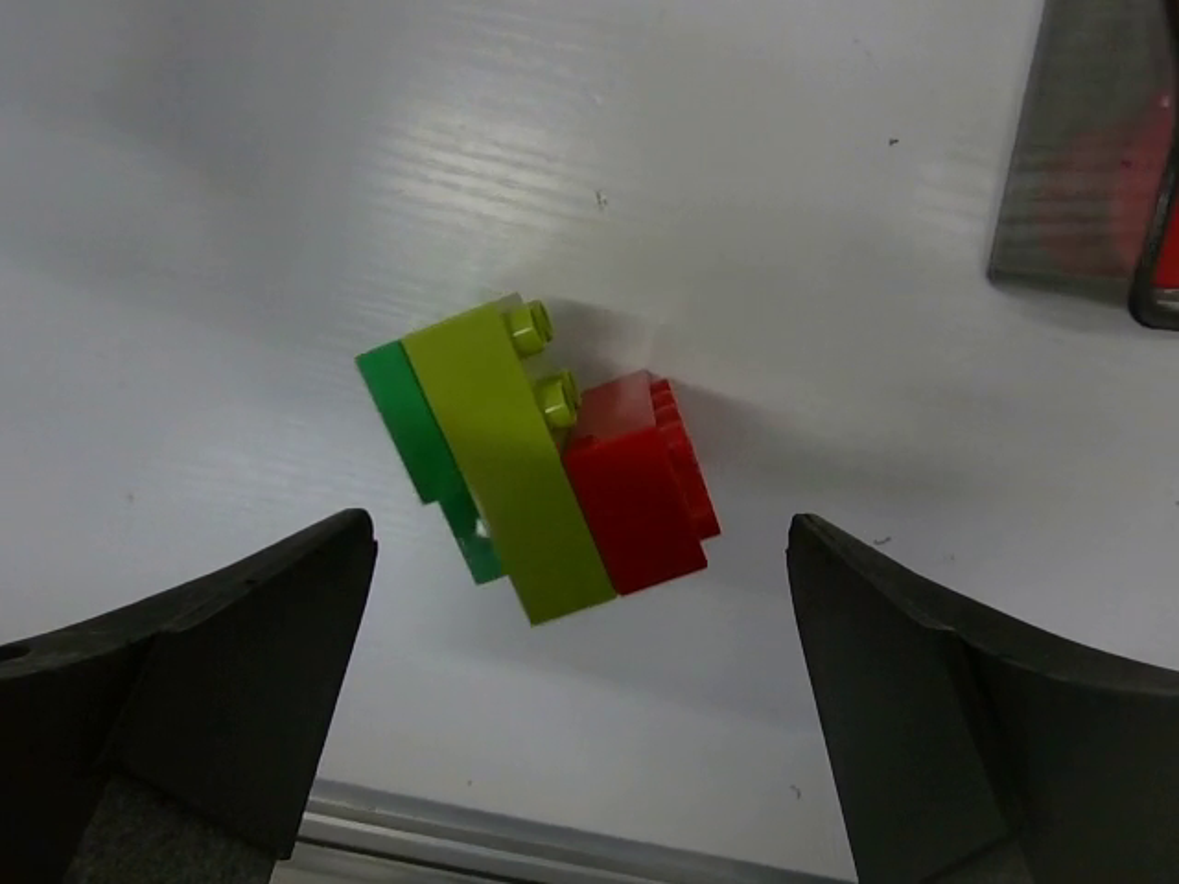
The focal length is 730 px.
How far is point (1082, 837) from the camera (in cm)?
6.1
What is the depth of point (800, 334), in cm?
19.3
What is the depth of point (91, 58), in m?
0.180
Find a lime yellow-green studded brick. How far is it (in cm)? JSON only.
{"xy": [501, 415], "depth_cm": 13.6}
